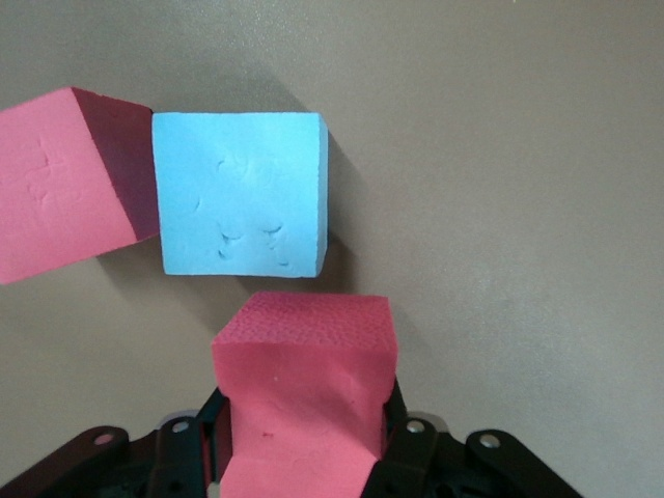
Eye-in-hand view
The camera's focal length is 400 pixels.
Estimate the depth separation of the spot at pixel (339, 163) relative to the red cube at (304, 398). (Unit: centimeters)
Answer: 7.3
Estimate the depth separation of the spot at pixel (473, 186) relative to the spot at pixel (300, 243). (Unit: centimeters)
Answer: 5.2
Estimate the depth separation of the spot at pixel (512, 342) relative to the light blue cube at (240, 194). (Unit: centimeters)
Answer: 7.2
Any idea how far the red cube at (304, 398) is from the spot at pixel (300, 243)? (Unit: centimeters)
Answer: 5.5
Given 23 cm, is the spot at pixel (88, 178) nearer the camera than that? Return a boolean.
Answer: true
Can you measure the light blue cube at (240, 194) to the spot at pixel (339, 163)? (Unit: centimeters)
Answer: 7.0
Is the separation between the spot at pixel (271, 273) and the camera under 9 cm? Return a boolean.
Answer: false
